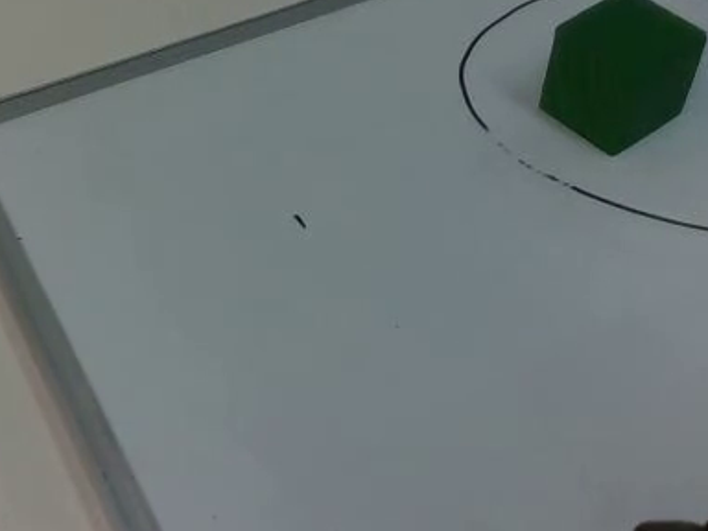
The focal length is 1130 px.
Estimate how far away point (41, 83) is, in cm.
59.9
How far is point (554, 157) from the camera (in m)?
0.550
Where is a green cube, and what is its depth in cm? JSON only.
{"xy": [624, 65], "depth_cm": 51.9}
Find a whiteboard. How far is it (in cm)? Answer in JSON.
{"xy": [386, 347], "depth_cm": 47.7}
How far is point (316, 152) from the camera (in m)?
0.558
